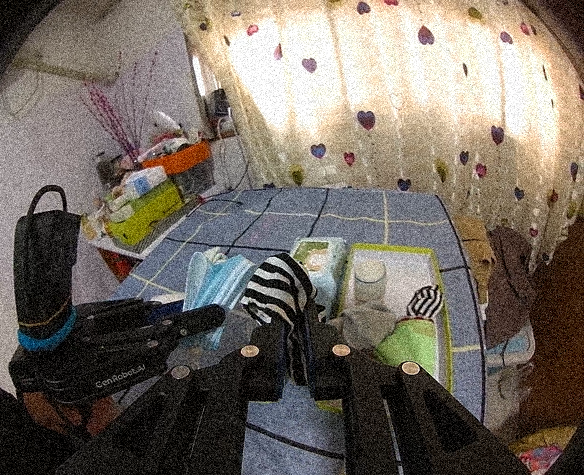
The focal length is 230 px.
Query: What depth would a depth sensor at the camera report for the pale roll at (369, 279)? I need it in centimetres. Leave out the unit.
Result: 27.3
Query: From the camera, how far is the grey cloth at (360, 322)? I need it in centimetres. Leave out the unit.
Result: 24.0
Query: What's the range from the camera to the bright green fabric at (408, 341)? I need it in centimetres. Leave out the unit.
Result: 21.8
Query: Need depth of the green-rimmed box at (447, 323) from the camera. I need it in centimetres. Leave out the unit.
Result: 23.2
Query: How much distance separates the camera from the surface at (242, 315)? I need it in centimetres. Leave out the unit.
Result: 35.0
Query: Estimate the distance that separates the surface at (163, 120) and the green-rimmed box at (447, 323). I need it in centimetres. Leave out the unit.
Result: 105.7
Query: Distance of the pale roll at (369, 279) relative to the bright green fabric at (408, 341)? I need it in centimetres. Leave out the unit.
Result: 9.5
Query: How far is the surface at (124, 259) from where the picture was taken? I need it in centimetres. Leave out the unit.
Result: 96.3
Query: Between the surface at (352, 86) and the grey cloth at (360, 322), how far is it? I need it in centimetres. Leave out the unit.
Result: 64.4
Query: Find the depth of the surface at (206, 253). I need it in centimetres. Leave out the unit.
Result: 43.2
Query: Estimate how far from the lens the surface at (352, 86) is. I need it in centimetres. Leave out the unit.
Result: 52.5
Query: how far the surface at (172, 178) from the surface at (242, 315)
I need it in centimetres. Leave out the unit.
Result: 67.7
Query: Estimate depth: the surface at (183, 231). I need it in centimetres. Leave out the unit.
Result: 61.6
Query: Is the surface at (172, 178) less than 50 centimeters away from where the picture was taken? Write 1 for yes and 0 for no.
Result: 0
